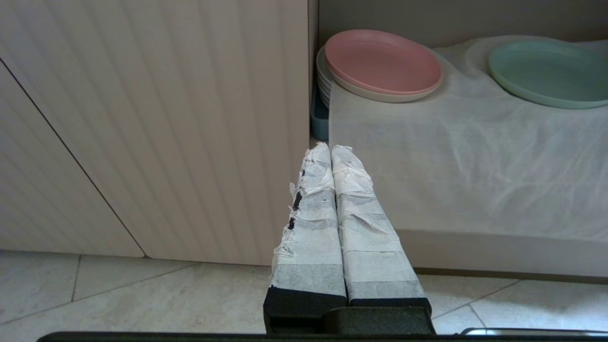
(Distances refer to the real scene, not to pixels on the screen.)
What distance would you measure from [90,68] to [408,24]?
62.0 centimetres

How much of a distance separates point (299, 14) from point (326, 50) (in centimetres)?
18.2

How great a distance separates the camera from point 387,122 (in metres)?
0.469

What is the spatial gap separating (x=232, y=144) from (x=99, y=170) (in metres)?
0.262

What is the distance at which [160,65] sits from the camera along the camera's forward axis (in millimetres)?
382

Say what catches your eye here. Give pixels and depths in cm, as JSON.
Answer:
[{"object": "ribbed door", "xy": [156, 118], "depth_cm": 44.4}]

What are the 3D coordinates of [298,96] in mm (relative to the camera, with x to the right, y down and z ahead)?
(-9, -103, 404)

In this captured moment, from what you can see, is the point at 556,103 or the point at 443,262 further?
the point at 443,262

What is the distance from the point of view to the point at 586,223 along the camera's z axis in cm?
54.8

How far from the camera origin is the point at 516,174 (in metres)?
0.493

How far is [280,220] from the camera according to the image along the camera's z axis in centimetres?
61.2

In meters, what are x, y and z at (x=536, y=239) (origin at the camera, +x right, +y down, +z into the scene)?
(0.475, 0.132, 0.629)

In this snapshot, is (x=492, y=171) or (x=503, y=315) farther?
(x=503, y=315)

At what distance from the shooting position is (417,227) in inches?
23.74

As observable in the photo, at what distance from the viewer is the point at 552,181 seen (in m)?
0.498

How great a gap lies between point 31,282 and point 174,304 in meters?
0.397

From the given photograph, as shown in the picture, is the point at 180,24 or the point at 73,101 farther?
the point at 73,101

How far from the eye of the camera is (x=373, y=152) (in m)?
0.488
